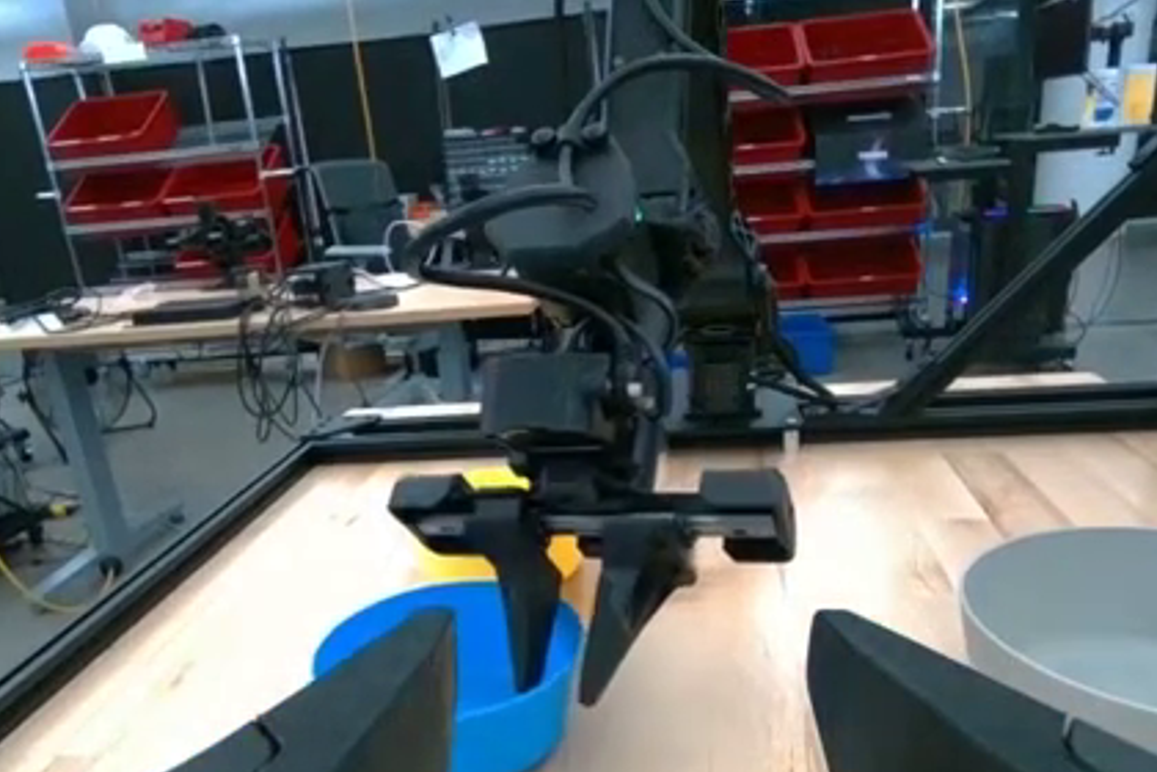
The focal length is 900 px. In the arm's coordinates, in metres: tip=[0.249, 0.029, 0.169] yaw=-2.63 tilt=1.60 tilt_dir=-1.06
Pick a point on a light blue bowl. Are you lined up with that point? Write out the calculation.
Light blue bowl: at (511, 723)
Going straight down, the gripper lands: below the image
Gap right in the image ≈ -0.040 m
Gap up in the image ≈ 0.216 m
Image right, in the arm's axes = (cos(yaw), sin(yaw)) = (cos(-2.63), sin(-2.63)) = (-0.872, -0.490)
Image up, in the arm's axes = (-sin(yaw), cos(yaw)) = (0.490, -0.872)
Move = gap right * image right + gap up * image up = -0.040 * (-0.872, -0.490) + 0.216 * (0.490, -0.872) = (0.141, -0.169) m
New position = tip + move = (0.249, 0.029) + (0.141, -0.169) = (0.390, -0.140) m
Length of the move = sqrt(0.141^2 + (-0.169)^2) = 0.220 m
Lined up (within 0.02 m)? 0.220 >= 0.02, so no
